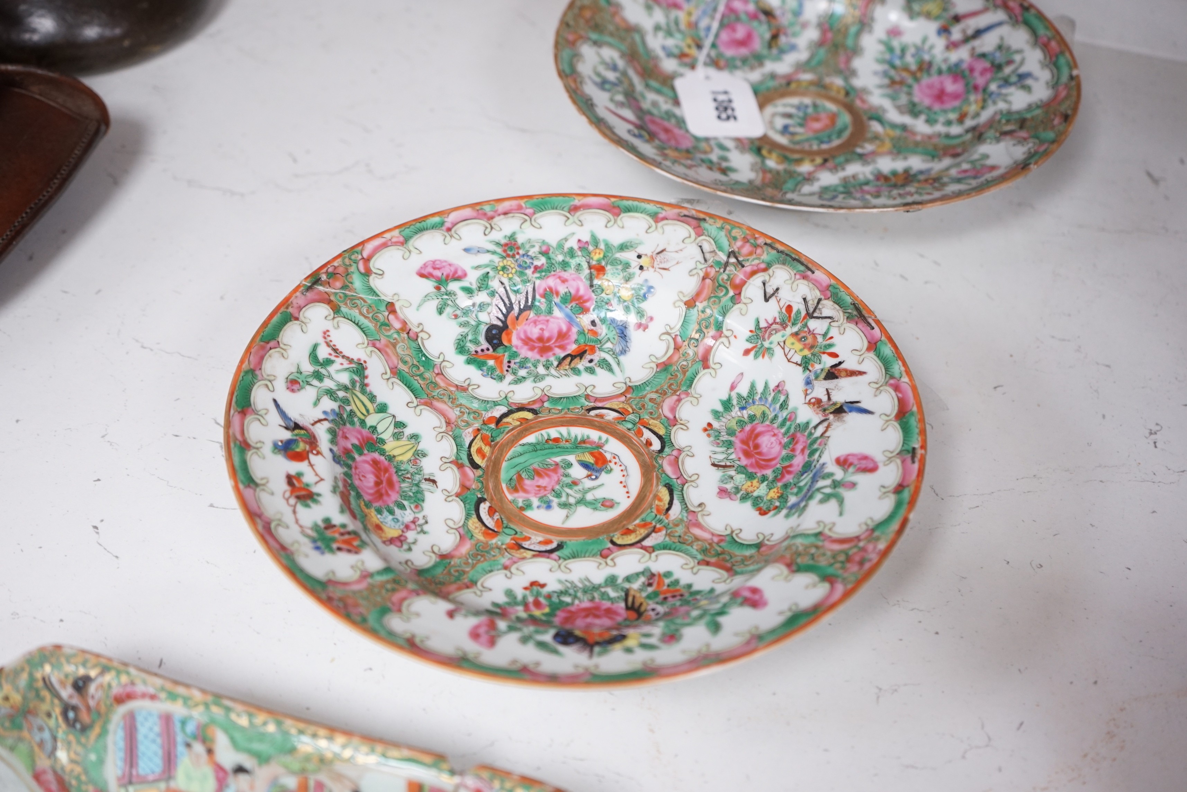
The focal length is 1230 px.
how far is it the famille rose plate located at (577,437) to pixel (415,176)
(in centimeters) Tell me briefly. Roughly 17.2 centimeters.
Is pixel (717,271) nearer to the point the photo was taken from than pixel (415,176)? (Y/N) Y.
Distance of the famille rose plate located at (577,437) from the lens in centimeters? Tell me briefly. It's roughly 45.4 centimeters from the lens.
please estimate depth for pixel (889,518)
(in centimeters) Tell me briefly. Its depth is about 38.6 centimeters.
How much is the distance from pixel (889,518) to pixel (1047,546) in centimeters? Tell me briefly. Just about 8.6 centimeters.
